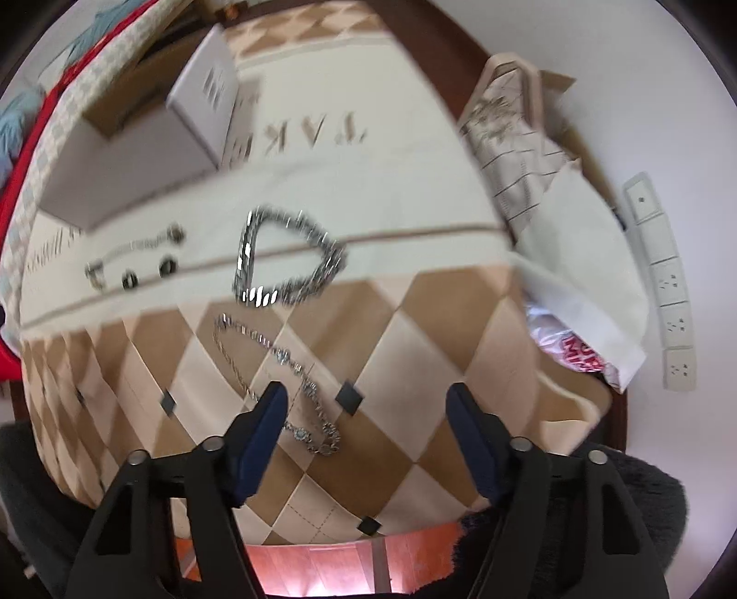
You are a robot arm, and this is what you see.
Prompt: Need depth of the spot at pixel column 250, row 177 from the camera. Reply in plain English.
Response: I'd estimate 16.1 cm.

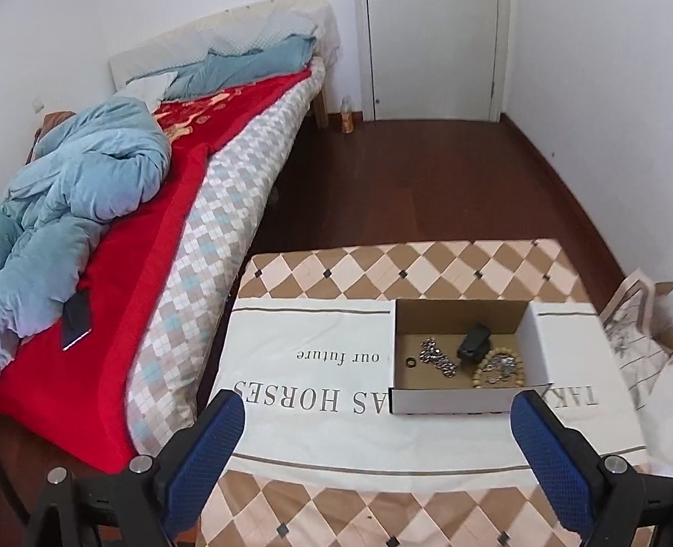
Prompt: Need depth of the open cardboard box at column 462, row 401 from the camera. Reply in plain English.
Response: I'd estimate 33.3 cm.

